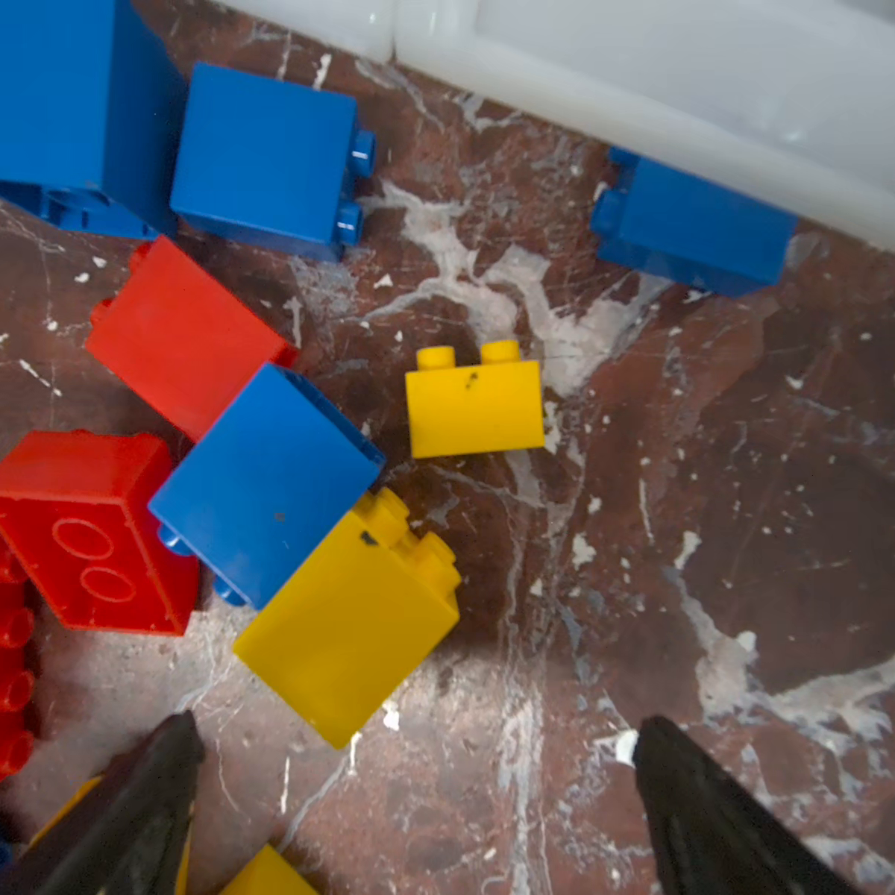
Prompt: What horizontal direction in the frame should the tilted blue brick at pixel (266,481) be shifted so that it lines up with the gripper?
Response: Right.

Prompt: In the frame, is the lone blue brick at pixel (693,225) left or right of the gripper jaws?
Response: Right.

Prompt: Is the large yellow brick at pixel (348,620) left of the robot's gripper in this frame? True or false?
Response: True.

Prompt: To place the small yellow brick at pixel (474,407) at the tilted blue brick at pixel (266,481), which direction across the image would it travel, left or right?
Response: Left.

